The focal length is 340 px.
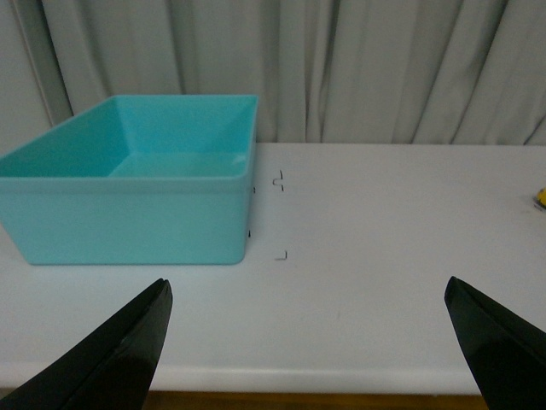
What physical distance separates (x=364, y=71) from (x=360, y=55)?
2.7 cm

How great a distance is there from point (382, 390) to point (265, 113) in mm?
479

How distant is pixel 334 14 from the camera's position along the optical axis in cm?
52.8

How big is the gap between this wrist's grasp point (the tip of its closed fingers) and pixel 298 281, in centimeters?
25.9

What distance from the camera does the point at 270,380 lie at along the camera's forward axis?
0.886ft

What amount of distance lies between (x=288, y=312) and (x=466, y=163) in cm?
48.7

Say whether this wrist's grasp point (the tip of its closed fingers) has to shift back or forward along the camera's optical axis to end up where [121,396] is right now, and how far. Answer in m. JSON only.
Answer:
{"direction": "back", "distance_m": 0.028}

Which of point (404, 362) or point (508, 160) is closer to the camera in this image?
point (404, 362)

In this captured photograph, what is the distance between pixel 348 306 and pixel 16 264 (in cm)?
36.6

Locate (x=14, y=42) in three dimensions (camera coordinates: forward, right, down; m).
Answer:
(0.522, -0.400, -0.259)

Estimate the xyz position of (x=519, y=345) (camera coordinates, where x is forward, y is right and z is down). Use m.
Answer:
(0.073, 0.053, 0.029)

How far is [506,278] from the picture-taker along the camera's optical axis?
0.368m

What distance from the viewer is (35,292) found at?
342mm

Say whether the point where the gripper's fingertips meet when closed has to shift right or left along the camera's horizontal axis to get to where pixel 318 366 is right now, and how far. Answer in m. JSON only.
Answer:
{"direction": "right", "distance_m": 0.028}

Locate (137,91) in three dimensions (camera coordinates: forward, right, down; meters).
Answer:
(0.589, -0.234, -0.205)

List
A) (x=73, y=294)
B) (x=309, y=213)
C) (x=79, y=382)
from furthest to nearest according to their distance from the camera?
(x=309, y=213) > (x=73, y=294) > (x=79, y=382)

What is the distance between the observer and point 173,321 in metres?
0.309

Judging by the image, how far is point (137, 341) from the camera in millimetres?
79

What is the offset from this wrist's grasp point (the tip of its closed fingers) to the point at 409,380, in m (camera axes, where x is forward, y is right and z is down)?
(0.167, 0.100, 0.114)

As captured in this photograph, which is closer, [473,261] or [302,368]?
[302,368]

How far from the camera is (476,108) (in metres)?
0.597

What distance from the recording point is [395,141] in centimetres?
65.1

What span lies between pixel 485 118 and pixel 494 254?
0.315 meters

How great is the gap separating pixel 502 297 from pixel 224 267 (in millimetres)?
288

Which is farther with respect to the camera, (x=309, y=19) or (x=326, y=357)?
(x=309, y=19)

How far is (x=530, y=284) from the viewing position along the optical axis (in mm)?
360

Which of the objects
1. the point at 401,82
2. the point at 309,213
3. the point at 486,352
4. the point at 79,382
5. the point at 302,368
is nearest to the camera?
the point at 79,382
